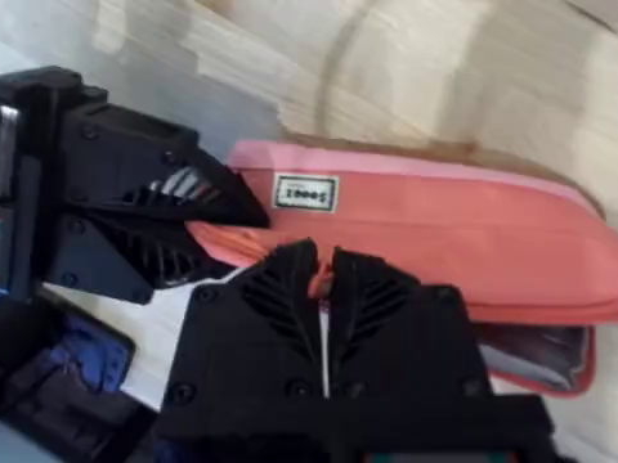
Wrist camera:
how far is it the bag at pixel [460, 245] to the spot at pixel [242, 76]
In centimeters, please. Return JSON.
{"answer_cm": 16.7}
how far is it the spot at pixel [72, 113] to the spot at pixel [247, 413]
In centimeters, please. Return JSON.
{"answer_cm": 16.0}
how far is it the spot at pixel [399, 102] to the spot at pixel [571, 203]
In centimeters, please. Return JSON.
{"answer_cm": 10.8}
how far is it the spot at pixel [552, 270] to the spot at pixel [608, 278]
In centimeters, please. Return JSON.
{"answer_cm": 2.4}
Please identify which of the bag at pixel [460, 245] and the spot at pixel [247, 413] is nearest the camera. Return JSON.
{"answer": "spot at pixel [247, 413]"}
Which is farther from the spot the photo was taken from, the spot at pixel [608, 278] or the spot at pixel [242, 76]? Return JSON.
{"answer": "spot at pixel [242, 76]"}
